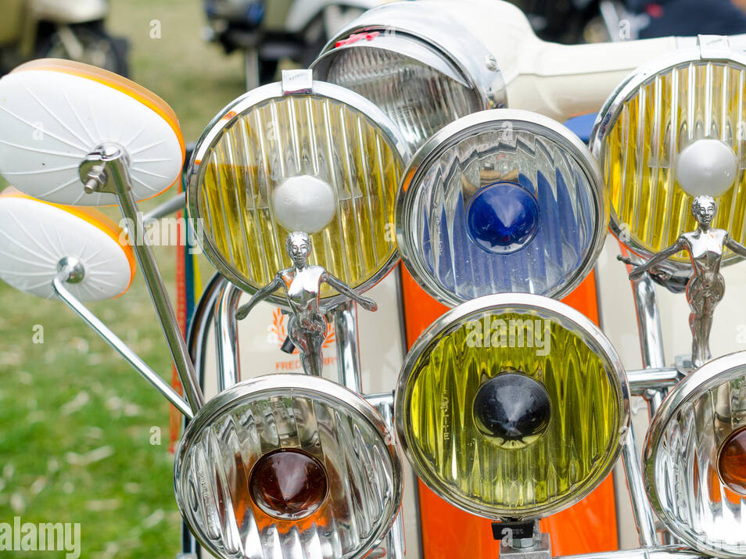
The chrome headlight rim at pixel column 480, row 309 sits eight hundred fifty-five millimetres from the camera.
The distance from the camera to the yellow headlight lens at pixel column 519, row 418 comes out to eight hundred seventy-three millimetres.
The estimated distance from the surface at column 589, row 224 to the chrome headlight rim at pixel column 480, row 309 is one hundred six millimetres.
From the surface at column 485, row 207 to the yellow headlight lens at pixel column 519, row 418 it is one hundred forty-one millimetres.
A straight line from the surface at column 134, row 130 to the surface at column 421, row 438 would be two hundred sixty-two millimetres long.
